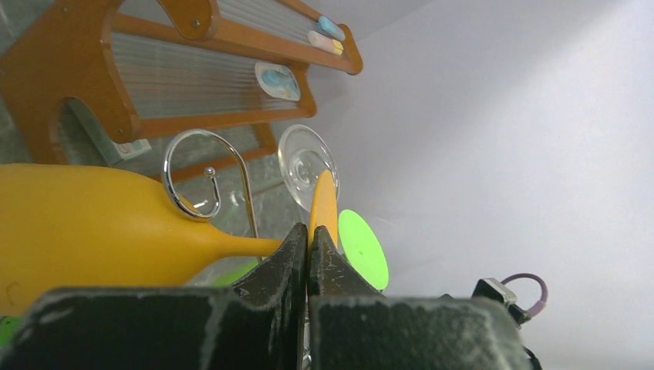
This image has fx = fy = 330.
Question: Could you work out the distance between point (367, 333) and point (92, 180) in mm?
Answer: 150

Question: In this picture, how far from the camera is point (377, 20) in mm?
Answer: 800

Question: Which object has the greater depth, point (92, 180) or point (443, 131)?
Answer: point (443, 131)

